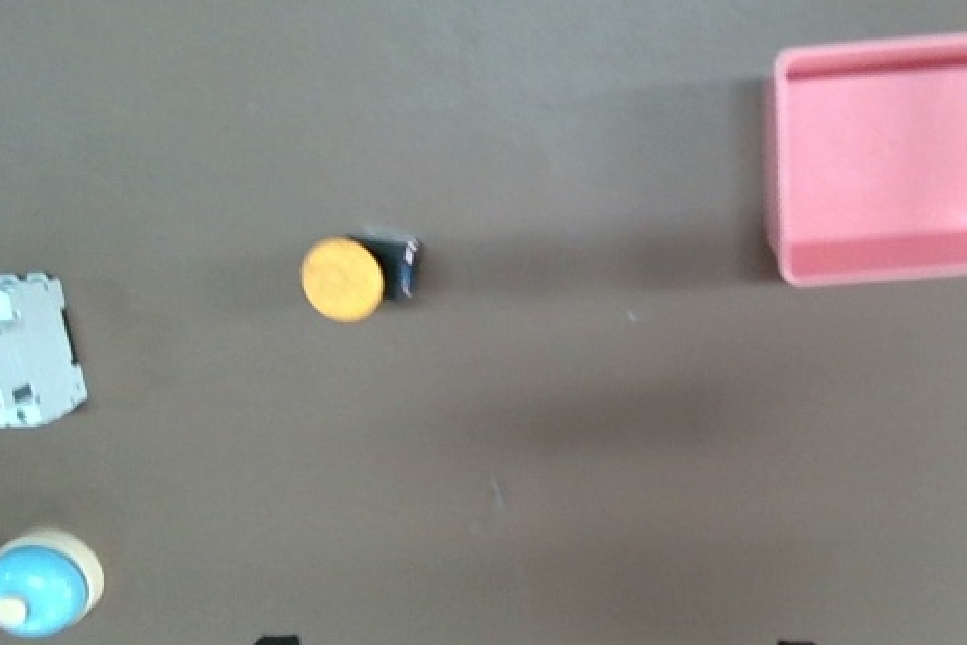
1. Give an estimate of the distance between the yellow button near 342,273 and the pink box near 930,157.
Roughly 31.8 centimetres
2. Ignore everything else; how wide is the yellow button?
Roughly 3.8 centimetres
